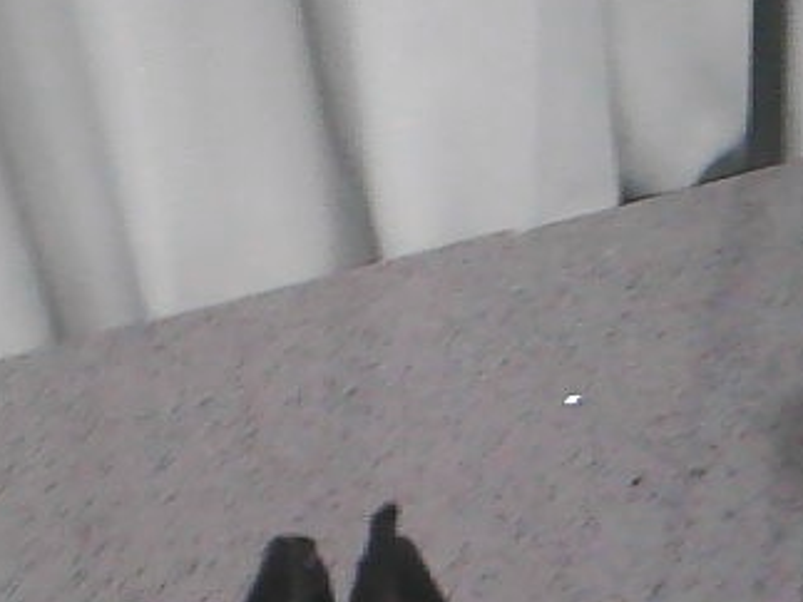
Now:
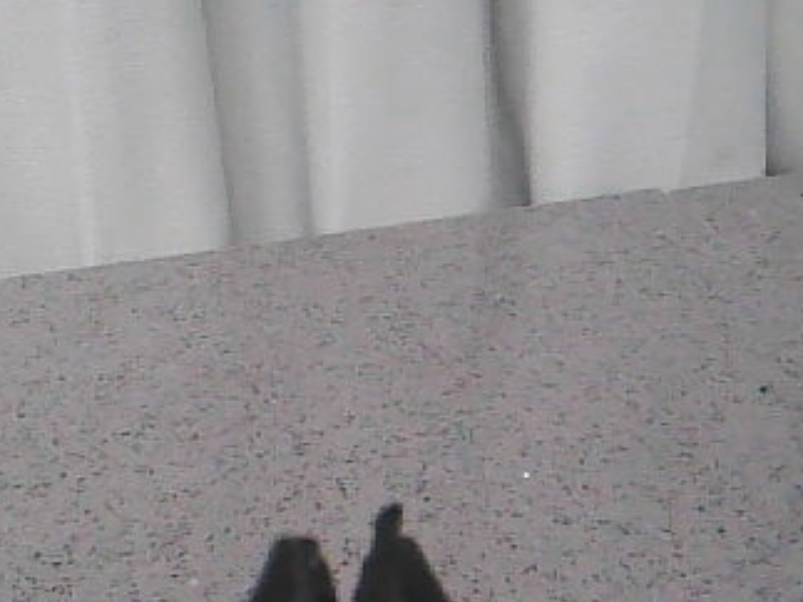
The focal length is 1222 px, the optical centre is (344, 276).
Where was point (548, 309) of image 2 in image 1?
[404, 396]
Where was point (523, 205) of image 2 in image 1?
[370, 261]
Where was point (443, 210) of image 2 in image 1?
[287, 273]
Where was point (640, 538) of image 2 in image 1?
out of view
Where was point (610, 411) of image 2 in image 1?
[477, 527]
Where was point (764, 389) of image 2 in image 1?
[636, 482]
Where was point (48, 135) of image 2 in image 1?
out of view
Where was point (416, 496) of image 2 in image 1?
out of view
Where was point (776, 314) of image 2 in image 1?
[643, 381]
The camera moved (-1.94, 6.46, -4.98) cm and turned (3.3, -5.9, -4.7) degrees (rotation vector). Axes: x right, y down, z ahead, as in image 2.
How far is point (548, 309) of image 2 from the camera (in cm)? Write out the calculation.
In image 1: (404, 396)
Lens distortion: small
Corrected for the turn = (404, 396) rotated by (-3.3, 5.9, 4.7) degrees = (519, 479)
Disparity in y = 479 − 309 = 170 px
Pixels from centre = 479 − 276 = 203 px
Depth = (focal length × move down − pixels from centre × move ahead) / disparity = (1222 × 6.46 − 203 × (-4.98)) / 170 = (7894.12 − (-1010.94)) / 170 = 8905.06 / 170 = 52.4 cm
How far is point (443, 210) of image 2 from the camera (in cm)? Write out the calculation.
In image 1: (287, 273)
Lens distortion: small
Corrected for the turn = (287, 273) rotated by (-3.3, 5.9, 4.7) degrees = (410, 344)
Disparity in y = 344 − 210 = 134 px
Pixels from centre = 344 − 276 = 68 px
Depth = (focal length × move down − pixels from centre × move ahead) / disparity = (1222 × 6.46 − 68 × (-4.98)) / 134 = (7894.12 − (-338.64)) / 134 = 8232.76 / 134 = 61.4 cm
